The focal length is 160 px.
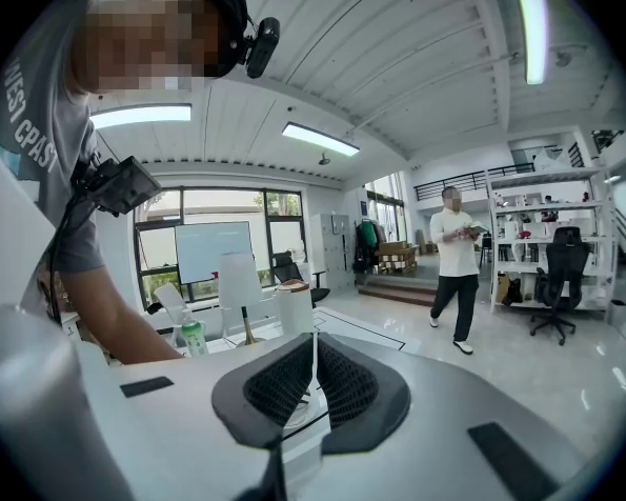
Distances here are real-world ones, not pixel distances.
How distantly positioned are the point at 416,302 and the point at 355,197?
3.335m

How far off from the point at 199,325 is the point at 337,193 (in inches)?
169.10

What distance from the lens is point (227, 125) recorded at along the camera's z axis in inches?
66.24

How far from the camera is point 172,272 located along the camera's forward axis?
242.4cm

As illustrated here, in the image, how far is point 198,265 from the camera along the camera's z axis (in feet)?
6.910

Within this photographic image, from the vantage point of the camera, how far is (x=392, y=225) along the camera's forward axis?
200.51 inches

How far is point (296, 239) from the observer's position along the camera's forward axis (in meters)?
3.837

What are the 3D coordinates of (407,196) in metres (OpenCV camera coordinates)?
(3.218, -1.866, 4.844)

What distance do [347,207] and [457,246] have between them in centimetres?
331.2

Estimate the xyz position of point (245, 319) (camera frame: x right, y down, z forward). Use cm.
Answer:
(-24.5, 24.9, 52.6)

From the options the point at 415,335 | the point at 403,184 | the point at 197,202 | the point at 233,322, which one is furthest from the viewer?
the point at 403,184

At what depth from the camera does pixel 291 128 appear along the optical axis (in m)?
1.548

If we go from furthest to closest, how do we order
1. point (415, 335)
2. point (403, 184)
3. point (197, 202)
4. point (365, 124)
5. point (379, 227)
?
point (403, 184)
point (379, 227)
point (197, 202)
point (365, 124)
point (415, 335)

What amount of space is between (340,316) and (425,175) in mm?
6272

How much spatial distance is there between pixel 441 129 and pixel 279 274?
361.1cm

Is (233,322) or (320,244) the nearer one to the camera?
(233,322)

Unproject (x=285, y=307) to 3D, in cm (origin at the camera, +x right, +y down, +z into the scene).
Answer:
(-10.4, 21.8, 58.1)

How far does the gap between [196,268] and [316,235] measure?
92.85 inches

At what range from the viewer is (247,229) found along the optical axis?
2.587 meters

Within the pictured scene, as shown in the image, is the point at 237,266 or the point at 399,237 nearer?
the point at 237,266

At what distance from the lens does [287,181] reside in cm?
345.5

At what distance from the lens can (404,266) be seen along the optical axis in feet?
11.450

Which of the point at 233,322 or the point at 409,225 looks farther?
the point at 409,225
